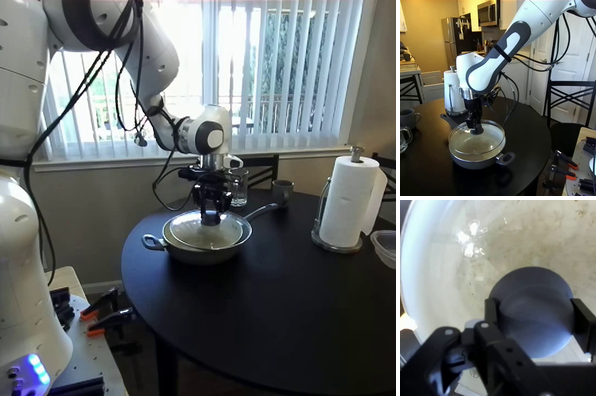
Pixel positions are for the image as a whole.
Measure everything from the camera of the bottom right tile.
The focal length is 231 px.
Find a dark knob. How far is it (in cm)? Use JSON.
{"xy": [536, 335], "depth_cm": 15.1}
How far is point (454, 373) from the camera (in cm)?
11.7
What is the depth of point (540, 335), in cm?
15.0
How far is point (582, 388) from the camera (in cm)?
8.4
